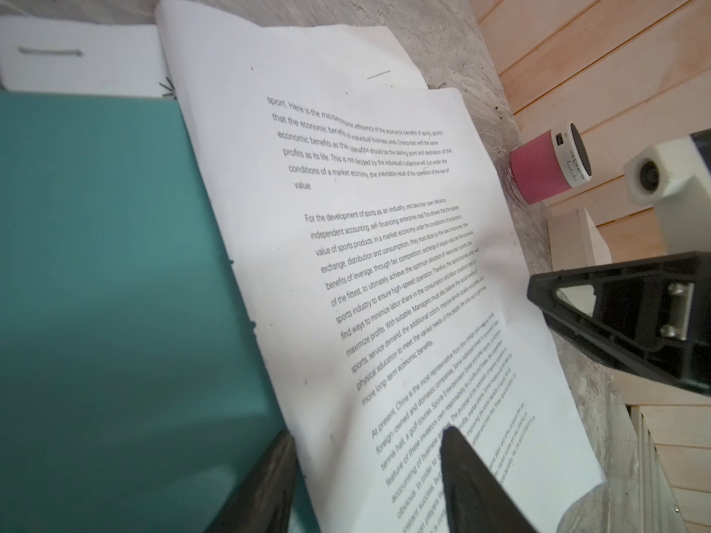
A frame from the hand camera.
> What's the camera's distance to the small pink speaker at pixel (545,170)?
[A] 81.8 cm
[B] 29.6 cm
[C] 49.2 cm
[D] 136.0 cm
B
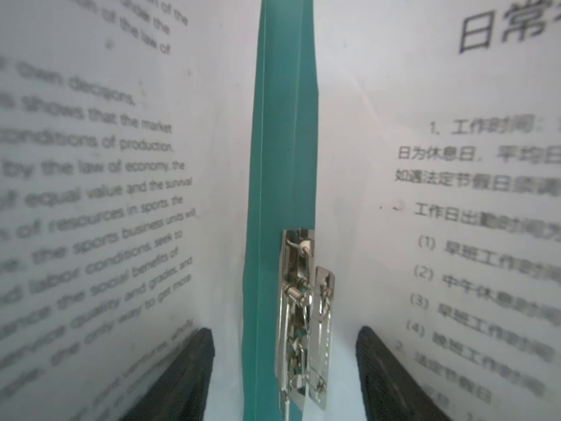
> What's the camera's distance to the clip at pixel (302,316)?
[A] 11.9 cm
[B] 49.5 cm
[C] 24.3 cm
A
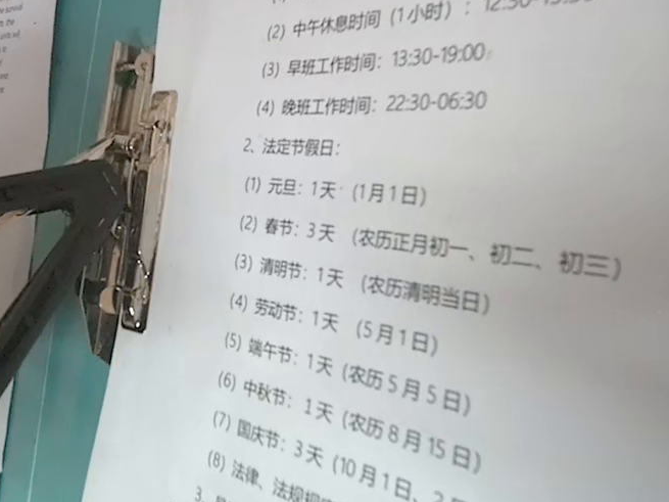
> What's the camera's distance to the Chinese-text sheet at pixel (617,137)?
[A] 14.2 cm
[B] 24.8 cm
A
